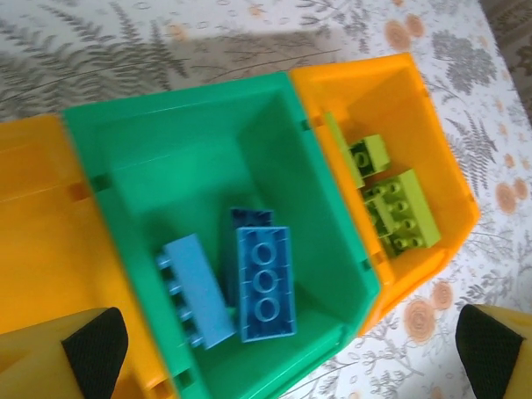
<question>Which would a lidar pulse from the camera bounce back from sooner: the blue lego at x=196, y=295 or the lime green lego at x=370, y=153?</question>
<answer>the blue lego</answer>
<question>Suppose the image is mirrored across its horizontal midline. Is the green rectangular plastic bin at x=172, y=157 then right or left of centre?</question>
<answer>left</answer>
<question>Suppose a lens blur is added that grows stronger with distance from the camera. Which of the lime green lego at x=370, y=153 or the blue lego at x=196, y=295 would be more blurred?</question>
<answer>the lime green lego</answer>
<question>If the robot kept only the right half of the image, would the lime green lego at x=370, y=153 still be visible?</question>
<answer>yes</answer>
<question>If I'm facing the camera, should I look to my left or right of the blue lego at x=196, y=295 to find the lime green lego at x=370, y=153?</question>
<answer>left</answer>
